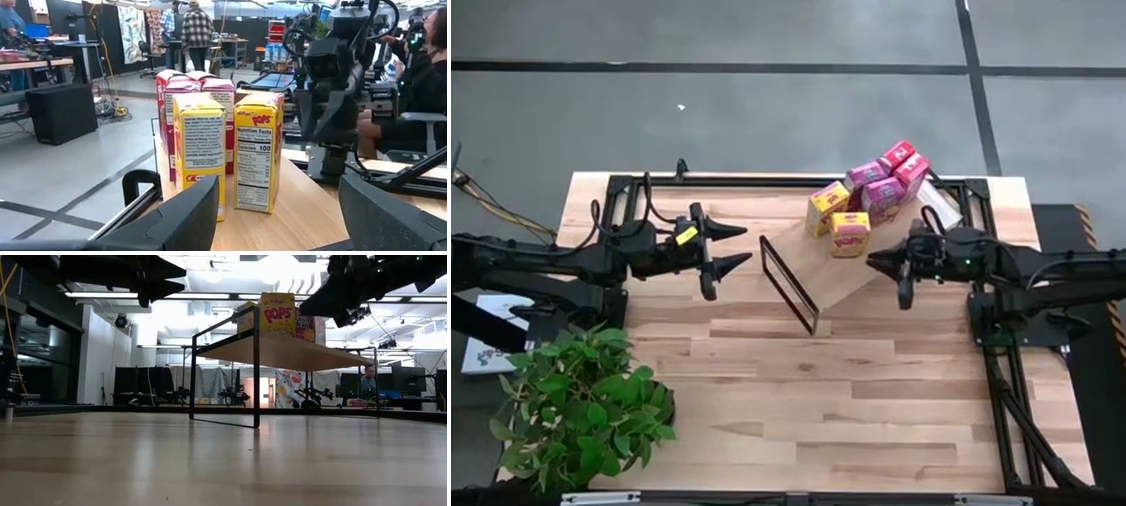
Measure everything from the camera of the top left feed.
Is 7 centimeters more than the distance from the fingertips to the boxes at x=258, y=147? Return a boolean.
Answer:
False
